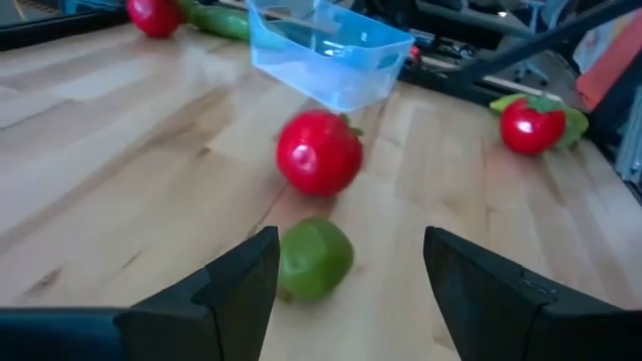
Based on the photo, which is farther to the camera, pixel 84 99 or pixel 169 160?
pixel 84 99

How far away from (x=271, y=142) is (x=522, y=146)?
29.9 cm

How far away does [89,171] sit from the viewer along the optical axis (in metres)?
0.245

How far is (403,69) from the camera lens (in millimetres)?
521

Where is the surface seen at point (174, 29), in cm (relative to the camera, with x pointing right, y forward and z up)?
(-22.2, 47.7, 22.9)

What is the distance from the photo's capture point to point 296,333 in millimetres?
182

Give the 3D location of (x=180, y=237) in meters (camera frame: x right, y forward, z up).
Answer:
(-0.096, 0.216, -0.035)

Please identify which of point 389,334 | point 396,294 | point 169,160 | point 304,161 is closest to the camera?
point 389,334

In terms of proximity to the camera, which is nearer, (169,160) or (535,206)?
(169,160)

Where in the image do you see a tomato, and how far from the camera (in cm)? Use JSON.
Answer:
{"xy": [319, 150], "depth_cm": 23.6}

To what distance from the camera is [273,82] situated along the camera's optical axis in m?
0.428

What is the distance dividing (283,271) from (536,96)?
380 millimetres

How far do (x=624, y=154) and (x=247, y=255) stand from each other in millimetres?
537

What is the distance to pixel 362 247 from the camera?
0.241 m

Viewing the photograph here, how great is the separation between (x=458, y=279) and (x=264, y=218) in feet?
0.587

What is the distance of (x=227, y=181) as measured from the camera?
267mm

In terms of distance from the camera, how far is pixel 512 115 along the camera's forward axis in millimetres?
389

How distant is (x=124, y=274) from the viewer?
18.9 cm
